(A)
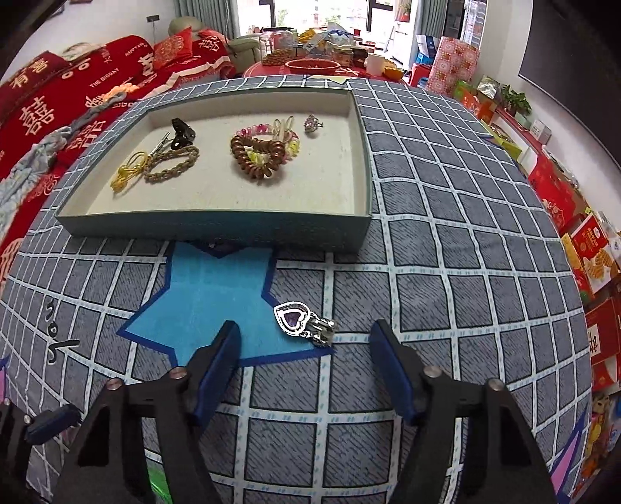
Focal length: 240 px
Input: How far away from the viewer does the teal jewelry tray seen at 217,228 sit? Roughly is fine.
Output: 135 millimeters.
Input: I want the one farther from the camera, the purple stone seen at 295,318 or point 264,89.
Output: Point 264,89.
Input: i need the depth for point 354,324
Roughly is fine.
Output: 126 millimeters.
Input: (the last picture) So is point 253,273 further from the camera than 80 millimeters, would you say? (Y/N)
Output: Y.
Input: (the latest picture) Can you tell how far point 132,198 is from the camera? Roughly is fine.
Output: 179 millimeters.
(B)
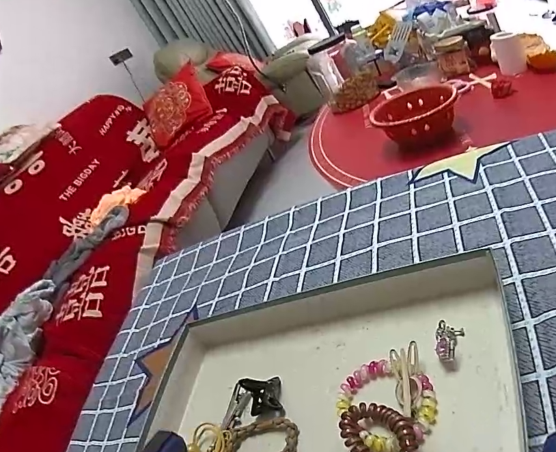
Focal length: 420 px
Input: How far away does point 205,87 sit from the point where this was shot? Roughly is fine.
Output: 2277 millimeters.
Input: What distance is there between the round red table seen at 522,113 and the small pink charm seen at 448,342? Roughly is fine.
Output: 641 millimeters.
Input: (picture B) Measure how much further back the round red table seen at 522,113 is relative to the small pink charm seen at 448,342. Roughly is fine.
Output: 445 millimeters.
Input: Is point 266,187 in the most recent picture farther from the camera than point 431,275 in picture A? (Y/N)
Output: Y.
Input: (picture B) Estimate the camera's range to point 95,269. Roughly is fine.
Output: 1207 millimeters.
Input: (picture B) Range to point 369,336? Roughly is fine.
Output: 302 millimeters.
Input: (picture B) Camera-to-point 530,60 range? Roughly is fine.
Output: 801 millimeters.
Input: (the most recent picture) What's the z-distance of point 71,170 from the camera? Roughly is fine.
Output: 1849 millimeters.
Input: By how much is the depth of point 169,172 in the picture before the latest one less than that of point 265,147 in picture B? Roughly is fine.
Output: 2144 millimeters.
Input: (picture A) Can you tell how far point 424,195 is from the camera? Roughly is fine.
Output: 175 millimeters.
